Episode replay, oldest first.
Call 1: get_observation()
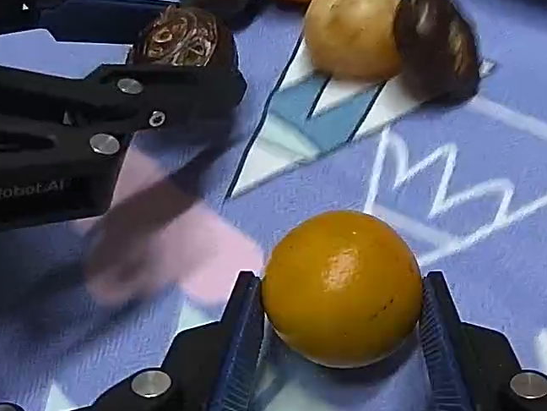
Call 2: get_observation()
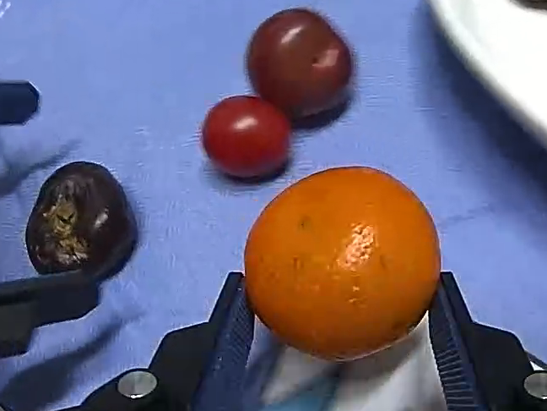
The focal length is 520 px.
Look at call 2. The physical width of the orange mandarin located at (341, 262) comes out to 0.04 meters.
